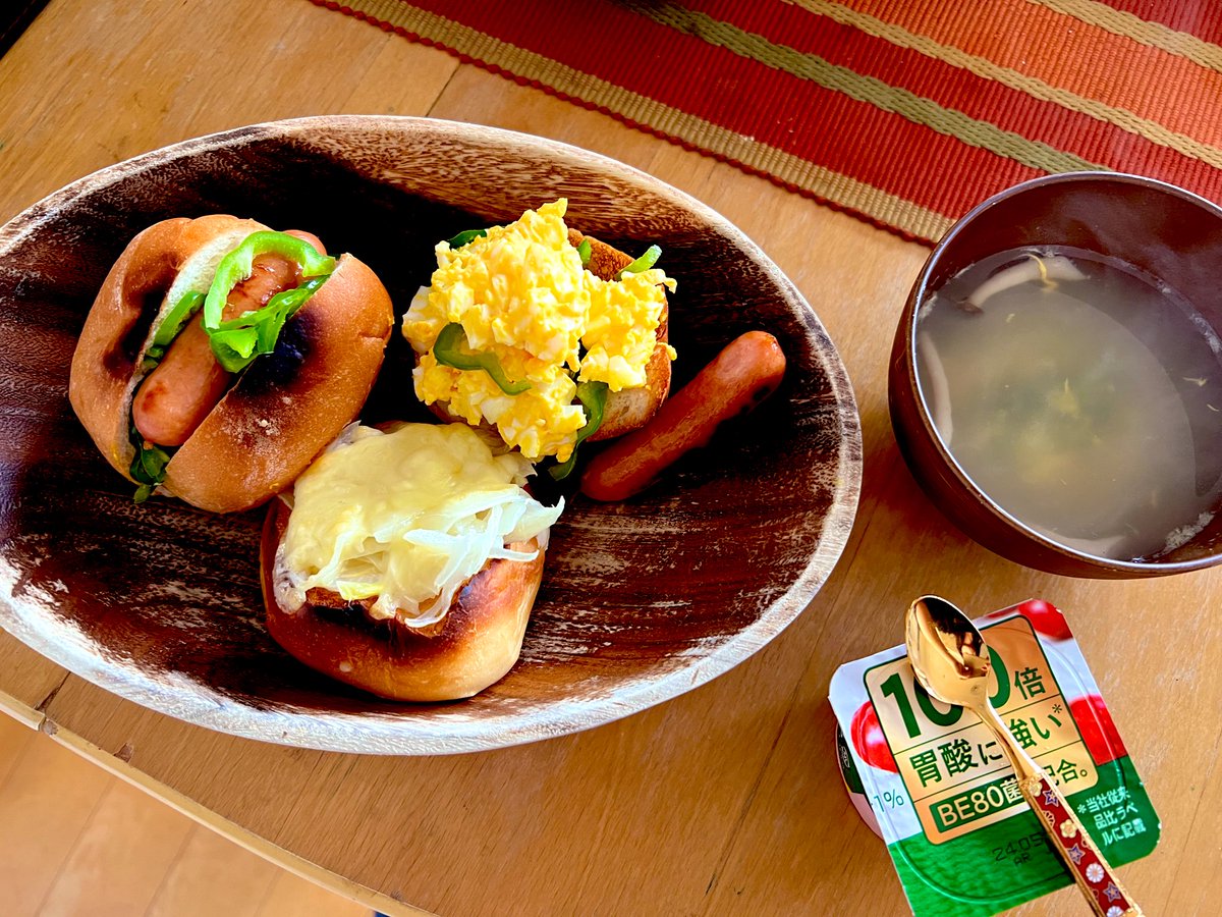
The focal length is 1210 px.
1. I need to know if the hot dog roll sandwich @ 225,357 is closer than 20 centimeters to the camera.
No
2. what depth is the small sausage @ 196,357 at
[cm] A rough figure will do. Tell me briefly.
It's about 34 centimeters away.
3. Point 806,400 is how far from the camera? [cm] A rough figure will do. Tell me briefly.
Roughly 36 centimeters from the viewpoint.
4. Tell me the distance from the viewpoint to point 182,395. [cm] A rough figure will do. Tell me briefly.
34 centimeters from the camera.
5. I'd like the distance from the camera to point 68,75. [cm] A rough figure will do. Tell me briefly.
That's 43 centimeters.
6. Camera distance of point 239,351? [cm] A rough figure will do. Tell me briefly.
The depth is 33 centimeters.
